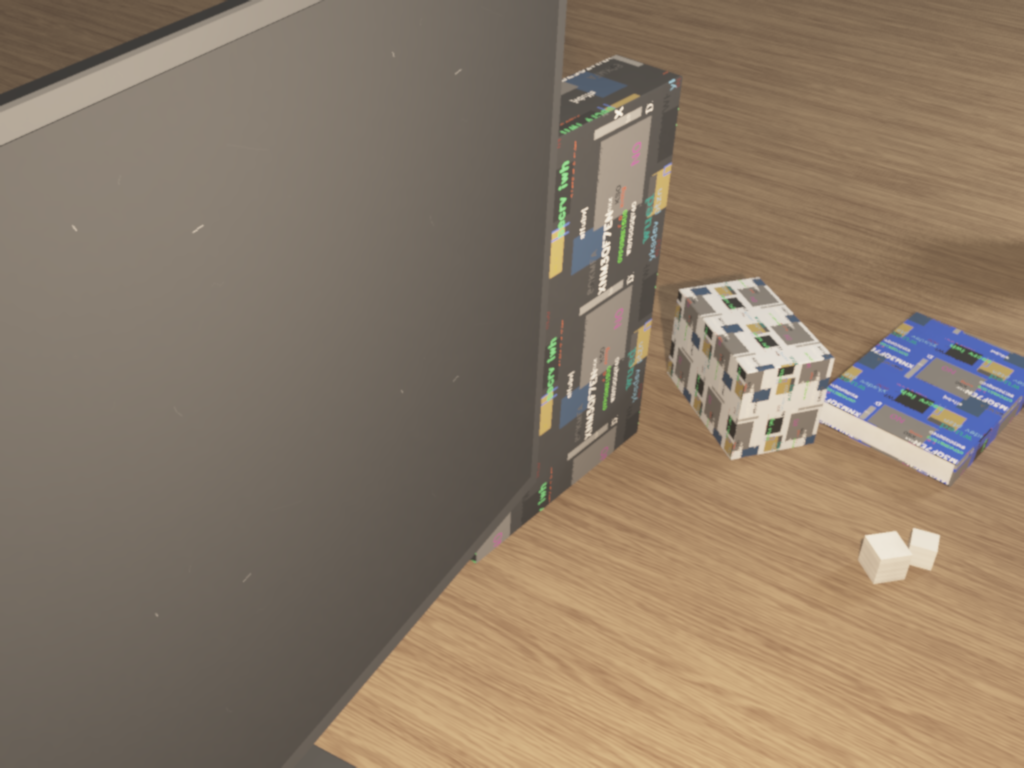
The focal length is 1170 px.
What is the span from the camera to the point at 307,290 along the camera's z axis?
1.431 ft

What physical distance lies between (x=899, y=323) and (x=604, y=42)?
2.318 feet

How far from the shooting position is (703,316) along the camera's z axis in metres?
0.90

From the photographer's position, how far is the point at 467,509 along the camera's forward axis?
25.29 inches

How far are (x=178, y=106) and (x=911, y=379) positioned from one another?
0.74m

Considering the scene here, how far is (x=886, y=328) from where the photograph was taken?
1.04 meters

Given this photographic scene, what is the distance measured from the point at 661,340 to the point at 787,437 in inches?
6.51

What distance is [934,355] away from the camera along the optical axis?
0.97 m

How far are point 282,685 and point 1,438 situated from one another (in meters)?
0.23

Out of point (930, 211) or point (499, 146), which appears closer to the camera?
point (499, 146)

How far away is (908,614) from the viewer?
30.33 inches

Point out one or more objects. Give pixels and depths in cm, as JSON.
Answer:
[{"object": "box", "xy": [748, 367], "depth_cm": 84.6}, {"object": "book", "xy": [928, 397], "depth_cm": 92.7}]

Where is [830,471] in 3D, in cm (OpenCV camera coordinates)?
(24.0, 6.6, 88.4)

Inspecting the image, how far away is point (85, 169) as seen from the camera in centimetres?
32.2

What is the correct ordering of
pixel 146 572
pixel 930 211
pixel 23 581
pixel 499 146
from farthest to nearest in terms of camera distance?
pixel 930 211, pixel 499 146, pixel 146 572, pixel 23 581

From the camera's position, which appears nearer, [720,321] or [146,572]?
[146,572]

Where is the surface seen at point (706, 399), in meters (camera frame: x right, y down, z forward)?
(0.151, 0.012, 0.913)

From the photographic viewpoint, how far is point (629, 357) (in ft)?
2.78
